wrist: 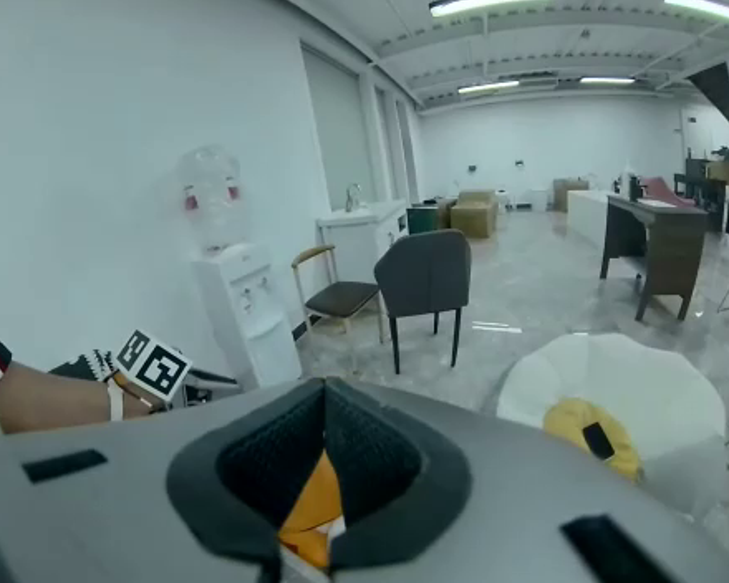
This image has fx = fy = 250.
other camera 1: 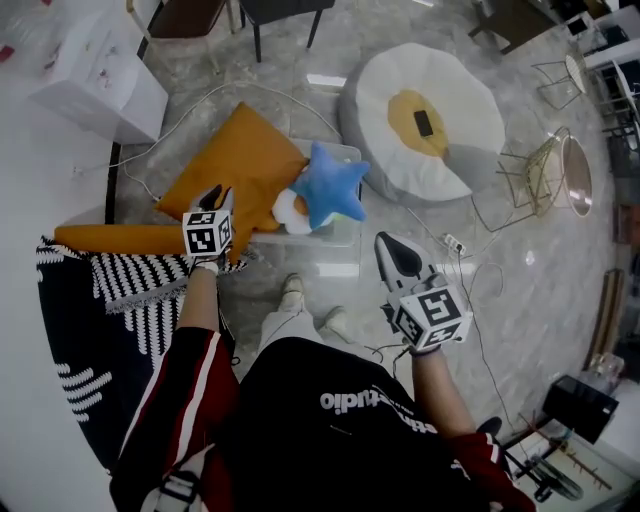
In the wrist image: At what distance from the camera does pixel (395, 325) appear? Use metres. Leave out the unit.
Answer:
1.27
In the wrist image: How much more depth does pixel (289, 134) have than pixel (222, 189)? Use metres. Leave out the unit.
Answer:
0.61
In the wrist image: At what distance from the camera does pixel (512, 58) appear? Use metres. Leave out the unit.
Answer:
2.87
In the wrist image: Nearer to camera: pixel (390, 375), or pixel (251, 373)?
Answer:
pixel (251, 373)
